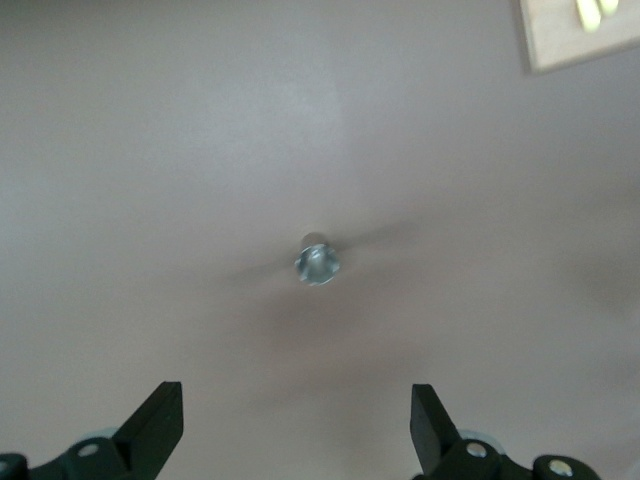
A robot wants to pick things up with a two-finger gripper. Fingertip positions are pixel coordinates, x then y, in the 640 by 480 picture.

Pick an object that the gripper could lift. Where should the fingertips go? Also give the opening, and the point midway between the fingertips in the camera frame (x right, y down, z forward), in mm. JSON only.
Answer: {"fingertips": [[288, 265], [344, 257]], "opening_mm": 72, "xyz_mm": [-9, 22, 494]}

